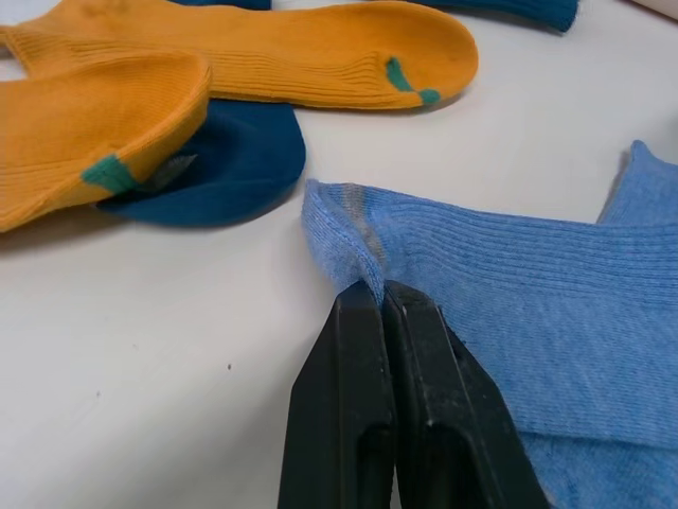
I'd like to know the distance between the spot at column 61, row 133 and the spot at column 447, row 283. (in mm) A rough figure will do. 140 millimeters.
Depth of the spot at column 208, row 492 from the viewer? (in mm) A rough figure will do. 97 millimeters.
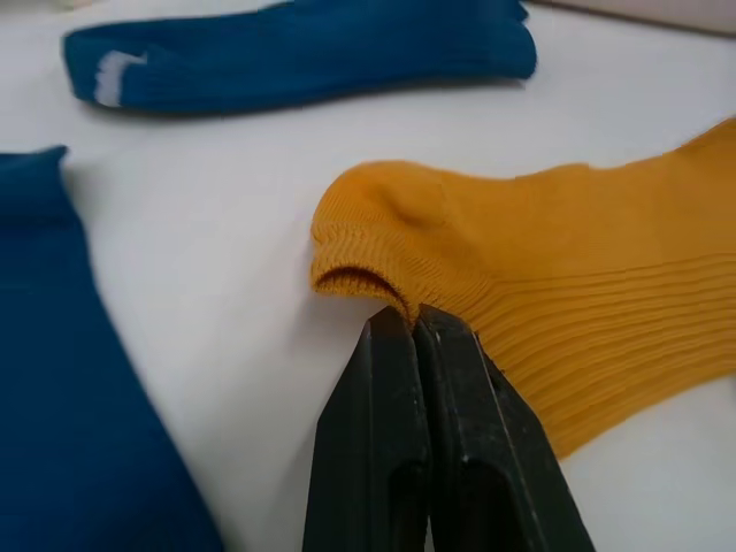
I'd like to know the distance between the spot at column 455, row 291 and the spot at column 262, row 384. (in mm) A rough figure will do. 52 millimeters.
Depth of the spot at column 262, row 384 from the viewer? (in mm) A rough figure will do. 106 millimeters.
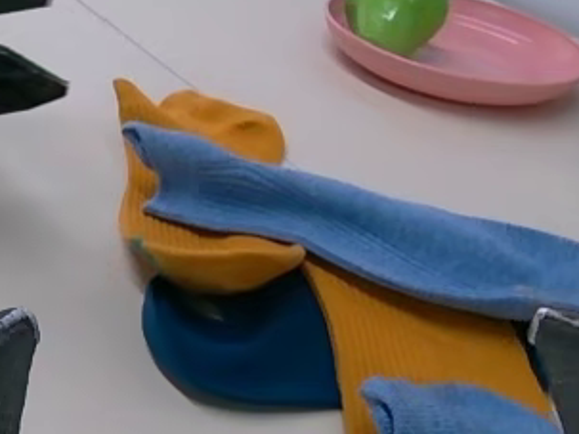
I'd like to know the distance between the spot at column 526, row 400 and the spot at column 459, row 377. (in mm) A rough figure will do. 24 millimeters.
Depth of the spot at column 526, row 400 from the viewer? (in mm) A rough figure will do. 274 millimeters.
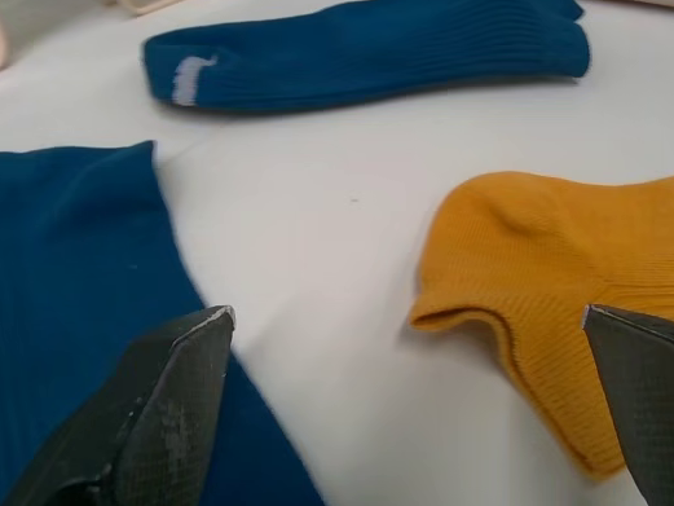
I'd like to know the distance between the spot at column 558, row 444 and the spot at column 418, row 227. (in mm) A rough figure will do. 77 millimeters.
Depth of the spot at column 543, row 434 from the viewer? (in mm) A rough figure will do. 114 millimeters.
